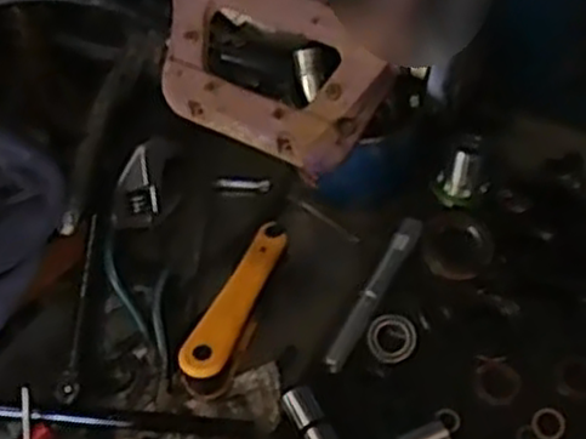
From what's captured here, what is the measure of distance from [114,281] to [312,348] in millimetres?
140

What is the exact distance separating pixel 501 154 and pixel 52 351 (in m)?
0.352

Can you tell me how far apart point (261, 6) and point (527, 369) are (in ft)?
1.173

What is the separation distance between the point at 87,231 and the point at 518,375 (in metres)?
0.304

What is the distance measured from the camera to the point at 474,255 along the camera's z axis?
2.121 ft

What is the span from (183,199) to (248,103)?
1.179ft

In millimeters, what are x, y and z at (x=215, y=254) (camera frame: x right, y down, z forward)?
(-57, 25, 651)

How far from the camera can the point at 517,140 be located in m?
0.699

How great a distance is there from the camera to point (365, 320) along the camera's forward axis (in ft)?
2.020

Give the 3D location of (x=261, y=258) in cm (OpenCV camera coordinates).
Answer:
(-2.2, 2.7, 61.6)

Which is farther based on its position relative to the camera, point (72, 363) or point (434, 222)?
point (434, 222)

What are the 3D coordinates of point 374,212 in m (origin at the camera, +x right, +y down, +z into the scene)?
(0.060, -0.005, 0.669)

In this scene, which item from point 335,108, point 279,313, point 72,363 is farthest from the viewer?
point 279,313

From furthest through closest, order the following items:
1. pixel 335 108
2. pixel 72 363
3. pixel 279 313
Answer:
pixel 279 313 → pixel 72 363 → pixel 335 108

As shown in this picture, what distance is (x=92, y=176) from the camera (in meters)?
0.602

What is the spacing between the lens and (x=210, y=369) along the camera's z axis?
55.8cm

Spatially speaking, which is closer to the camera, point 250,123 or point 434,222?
point 250,123

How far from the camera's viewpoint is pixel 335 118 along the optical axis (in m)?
0.326

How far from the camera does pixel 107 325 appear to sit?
587mm

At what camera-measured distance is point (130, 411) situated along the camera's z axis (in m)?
0.573

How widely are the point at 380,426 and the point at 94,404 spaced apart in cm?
18.5

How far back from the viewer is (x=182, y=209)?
0.684 m
